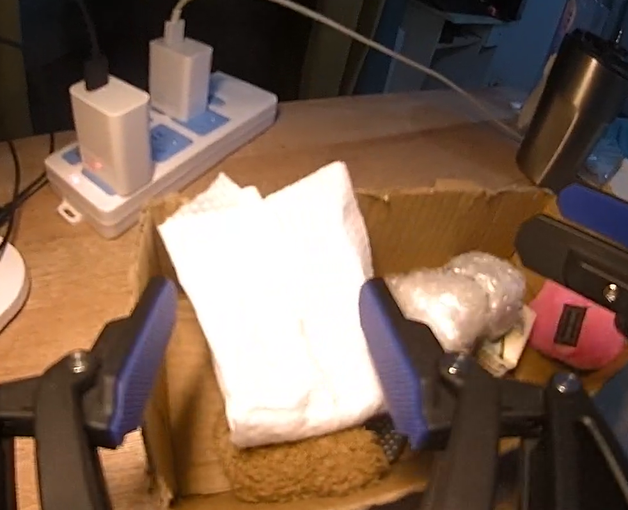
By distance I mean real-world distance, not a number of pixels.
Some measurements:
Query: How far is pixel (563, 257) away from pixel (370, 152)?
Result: Approx. 25.2 centimetres
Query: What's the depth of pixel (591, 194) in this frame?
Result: Approx. 14.7 centimetres
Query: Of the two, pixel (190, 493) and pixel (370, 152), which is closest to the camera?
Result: Pixel (190, 493)
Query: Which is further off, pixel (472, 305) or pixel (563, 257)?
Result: Pixel (472, 305)
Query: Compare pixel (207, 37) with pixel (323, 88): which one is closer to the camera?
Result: Pixel (207, 37)
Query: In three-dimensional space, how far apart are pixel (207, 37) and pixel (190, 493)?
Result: Approx. 75.5 centimetres
